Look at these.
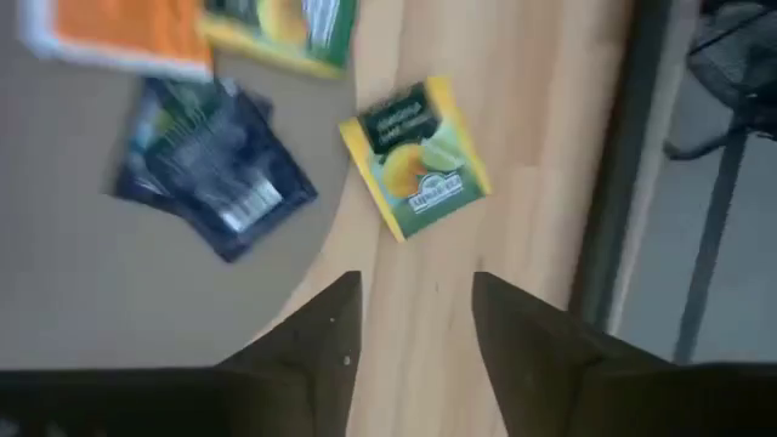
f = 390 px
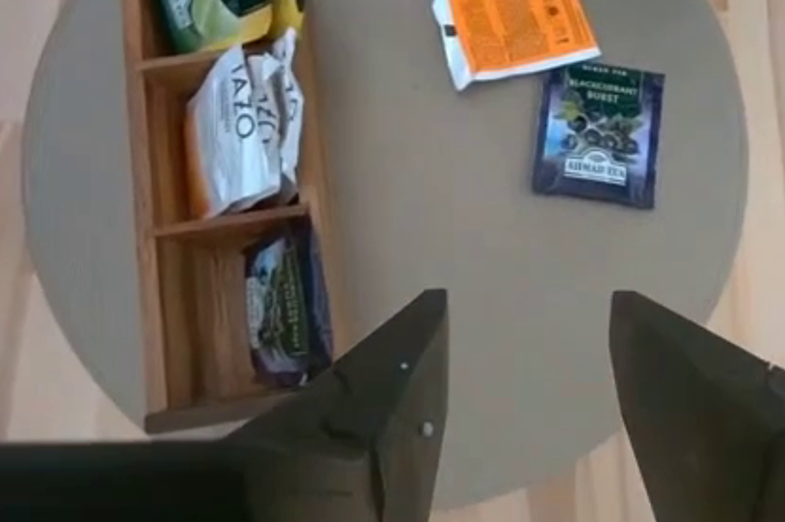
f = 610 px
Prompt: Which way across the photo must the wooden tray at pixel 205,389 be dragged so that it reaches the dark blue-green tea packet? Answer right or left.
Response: right

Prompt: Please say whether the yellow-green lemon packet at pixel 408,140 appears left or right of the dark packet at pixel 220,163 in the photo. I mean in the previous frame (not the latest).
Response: right

